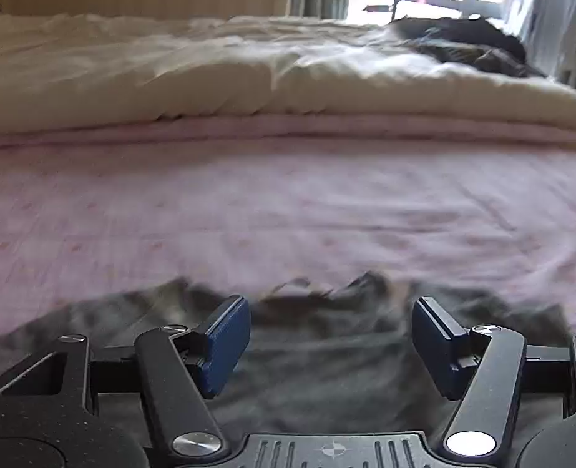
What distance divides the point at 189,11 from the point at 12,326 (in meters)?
1.991

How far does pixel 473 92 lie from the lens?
772 mm

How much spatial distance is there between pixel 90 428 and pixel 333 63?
0.752 m

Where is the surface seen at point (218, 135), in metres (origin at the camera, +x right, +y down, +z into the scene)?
(-0.105, -0.146, 0.676)

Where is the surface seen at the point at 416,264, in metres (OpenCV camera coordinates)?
(0.121, 0.030, 0.426)

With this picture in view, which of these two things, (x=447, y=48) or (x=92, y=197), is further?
(x=447, y=48)

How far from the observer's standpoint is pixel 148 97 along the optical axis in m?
0.633

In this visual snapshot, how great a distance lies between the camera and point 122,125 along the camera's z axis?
64.3 centimetres

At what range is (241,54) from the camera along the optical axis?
0.702 metres

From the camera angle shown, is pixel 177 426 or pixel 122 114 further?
pixel 122 114

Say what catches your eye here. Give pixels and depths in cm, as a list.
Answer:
- grey sweater (331,357): 30.6 cm

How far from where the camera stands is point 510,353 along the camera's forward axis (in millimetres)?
88

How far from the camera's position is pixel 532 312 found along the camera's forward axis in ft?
1.119

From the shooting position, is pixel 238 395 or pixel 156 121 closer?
pixel 238 395

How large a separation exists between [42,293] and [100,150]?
0.321 m

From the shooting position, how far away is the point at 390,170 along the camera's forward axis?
620mm

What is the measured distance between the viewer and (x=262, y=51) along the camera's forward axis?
0.741 meters

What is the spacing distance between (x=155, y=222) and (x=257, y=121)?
0.296 metres
